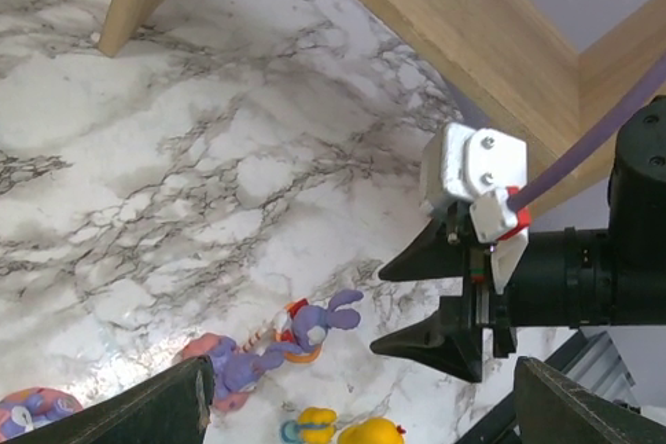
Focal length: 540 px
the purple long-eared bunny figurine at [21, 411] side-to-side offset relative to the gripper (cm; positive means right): -20.7
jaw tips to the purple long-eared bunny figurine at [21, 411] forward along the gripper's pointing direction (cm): 7.0
